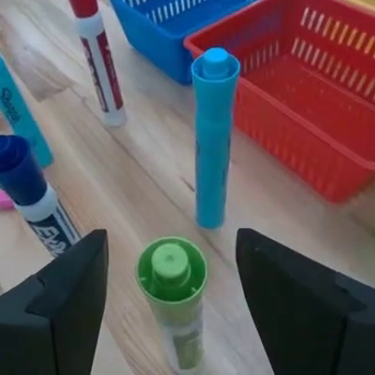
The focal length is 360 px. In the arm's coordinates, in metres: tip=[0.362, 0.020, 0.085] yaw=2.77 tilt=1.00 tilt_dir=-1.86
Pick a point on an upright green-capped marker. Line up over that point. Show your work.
Upright green-capped marker: at (171, 293)
Where the gripper would land: (181, 326)
Offset right in the image ≈ -0.001 m
Offset up in the image ≈ -0.020 m (measured in the arm's xy plane; from this camera angle, the point appears above the landing spot)
Image right, in the arm's axes = (cos(yaw), sin(yaw)) = (cos(2.77), sin(2.77)) = (-0.932, 0.363)
Image up, in the arm's axes = (-sin(yaw), cos(yaw)) = (-0.363, -0.932)
Move = offset right · image right + offset up · image up = -0.001 · (-0.932, 0.363) + (-0.020) · (-0.363, -0.932) = (0.008, 0.018) m
Target = tip + move = (0.362, 0.020) + (0.008, 0.018) = (0.370, 0.038) m
Distance to move = √(0.008² + 0.018²) = 0.01970 m
Lined up before the move (within 0.02 m)? 0.01970 < 0.02, so yes
